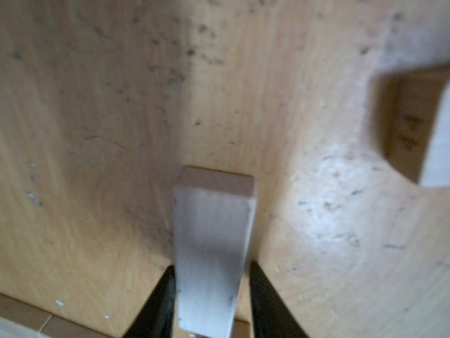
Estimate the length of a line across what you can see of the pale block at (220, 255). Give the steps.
Real span: about 2.9 cm
Endpoints: (173, 248), (247, 259)
Span in pixels = sqrt((247 - 173)^2 + (259 - 248)^2) = 75 px
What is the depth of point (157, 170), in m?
0.080
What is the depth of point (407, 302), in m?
0.081
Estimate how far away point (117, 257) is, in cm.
11.2
